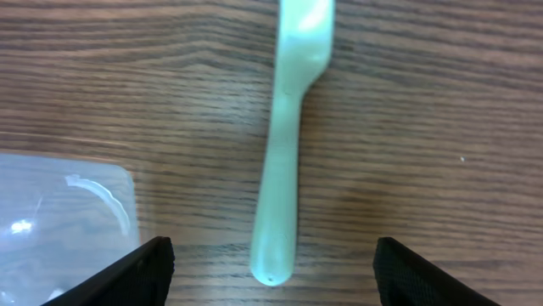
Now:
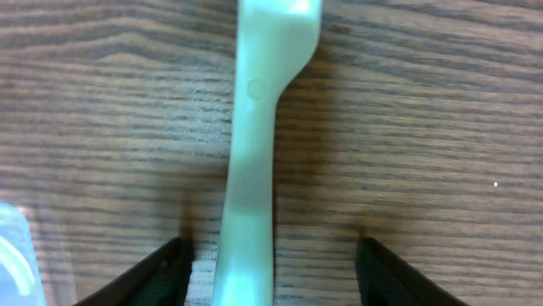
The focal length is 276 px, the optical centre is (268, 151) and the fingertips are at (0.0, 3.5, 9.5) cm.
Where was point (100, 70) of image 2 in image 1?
[182, 75]
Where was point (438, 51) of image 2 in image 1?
[415, 62]
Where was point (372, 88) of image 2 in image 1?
[369, 88]
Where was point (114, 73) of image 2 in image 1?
[191, 77]
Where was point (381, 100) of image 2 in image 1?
[375, 97]
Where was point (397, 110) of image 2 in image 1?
[387, 103]
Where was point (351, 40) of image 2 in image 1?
[354, 55]
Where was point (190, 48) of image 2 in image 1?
[243, 61]
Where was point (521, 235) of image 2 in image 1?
[484, 199]
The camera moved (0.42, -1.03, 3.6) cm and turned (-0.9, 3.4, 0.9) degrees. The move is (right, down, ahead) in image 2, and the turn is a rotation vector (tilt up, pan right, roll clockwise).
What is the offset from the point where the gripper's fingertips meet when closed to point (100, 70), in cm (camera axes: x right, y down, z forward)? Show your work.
Match in image 1: (182, 75)
Lens distortion: small
Without the rotation = (182, 75) rotated by (0.9, -3.4, -0.9) degrees = (162, 70)
Shift in x = 162 − 100 = 62 px
Pixels from centre = 162 − 268 = -106 px
Depth = (focal length × move right − pixels from centre × move ahead) ÷ shift = (276 × 0.42 − (-106) × 3.6) ÷ 62 = (115.92 − (-381.6)) ÷ 62 = 497.52 ÷ 62 = 8.0 cm
Right of the camera = (x − centre x) × depth ÷ focal length = (100 − 268) × 8.0 ÷ 276 = -4.9 cm
Down from the camera = (y − centre y) × depth ÷ focal length = (70 − 151) × 8.0 ÷ 276 = -2.3 cm
Offset = (right, down, depth) − fingertips = (-4.9, -2.3, 8.0) − (0.0, 3.5, 9.5) = (-4.9, -5.8, -1.5) cm
Between the fingers? no
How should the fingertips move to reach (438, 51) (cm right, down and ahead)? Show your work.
Match in image 1: (415, 62)
Lens distortion: small
Without the rotation = (415, 62) rotated by (0.9, -3.4, -0.9) degrees = (394, 58)
Shift in x = 394 − 438 = -44 px
Pixels from centre = 394 − 268 = 126 px
Depth = (focal length × move right − pixels from centre × move ahead) ÷ shift = (276 × 0.42 − 126 × 3.6) ÷ (-44) = (115.92 − 453.6) ÷ (-44) = -337.68 ÷ (-44) = 7.7 cm
Right of the camera = (x − centre x) × depth ÷ focal length = (438 − 268) × 7.7 ÷ 276 = 4.7 cm
Down from the camera = (y − centre y) × depth ÷ focal length = (51 − 151) × 7.7 ÷ 276 = -2.8 cm
Offset = (right, down, depth) − fingertips = (4.7, -2.8, 7.7) − (0.0, 3.5, 9.5) = (4.7, -6.3, -1.8) cm
Between the fingers? no
